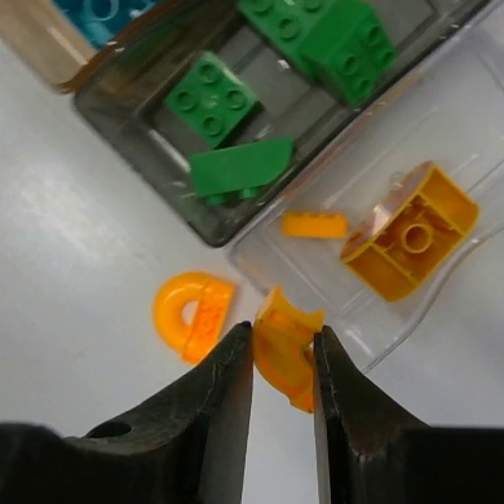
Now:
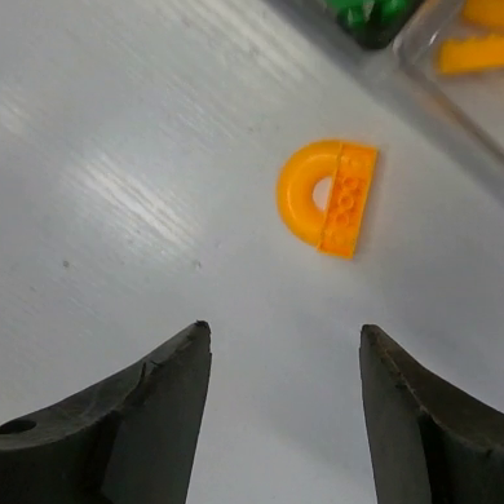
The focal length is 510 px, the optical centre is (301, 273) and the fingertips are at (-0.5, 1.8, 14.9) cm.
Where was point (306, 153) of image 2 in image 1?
[178, 281]
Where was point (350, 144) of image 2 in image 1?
[214, 278]
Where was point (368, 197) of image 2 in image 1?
[225, 322]
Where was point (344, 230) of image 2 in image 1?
[203, 346]
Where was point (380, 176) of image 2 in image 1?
[235, 307]
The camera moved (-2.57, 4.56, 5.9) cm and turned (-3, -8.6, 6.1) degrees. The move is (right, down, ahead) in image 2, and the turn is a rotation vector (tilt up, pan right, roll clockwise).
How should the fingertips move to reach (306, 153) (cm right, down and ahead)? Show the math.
In image 1: (178, 281)
Lens distortion: small
Without the rotation = (178, 281) rotated by (3, 8.6, -6.1) degrees = (257, 263)
Parallax in y = 263 - 153 = 110 px
Pixels from centre = 263 - 273 = -10 px
Depth = (focal length · move down - pixels from centre · move ahead) / parallax = (510 · 4.56 - (-10) · 5.9) / 110 = (2325.6 - (-59)) / 110 = 2384.6 / 110 = 21.7 cm
Right of the camera = (x - centre x) · depth / focal length = (306 - 301) · 21.7 / 510 = 0.2 cm
Down from the camera = (y - centre y) · depth / focal length = (153 - 273) · 21.7 / 510 = -5.1 cm
Offset = (right, down, depth) - fingertips = (0.2, -5.1, 21.7) - (-0.5, 1.8, 14.9) = (0.7, -6.9, 6.8) cm
Would closing now pinch that exact spot? no
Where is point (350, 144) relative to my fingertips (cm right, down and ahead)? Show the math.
In image 1: (214, 278)
Lens distortion: small
Without the rotation = (214, 278) rotated by (3, 8.6, -6.1) degrees = (291, 256)
Parallax in y = 256 - 144 = 112 px
Pixels from centre = 256 - 273 = -17 px
Depth = (focal length · move down - pixels from centre · move ahead) / parallax = (510 · 4.56 - (-17) · 5.9) / 112 = (2325.6 - (-100.3)) / 112 = 2425.9 / 112 = 21.7 cm
Right of the camera = (x - centre x) · depth / focal length = (350 - 301) · 21.7 / 510 = 2.1 cm
Down from the camera = (y - centre y) · depth / focal length = (144 - 273) · 21.7 / 510 = -5.5 cm
Offset = (right, down, depth) - fingertips = (2.1, -5.5, 21.7) - (-0.5, 1.8, 14.9) = (2.6, -7.3, 6.8) cm
Would closing now pinch that exact spot? no
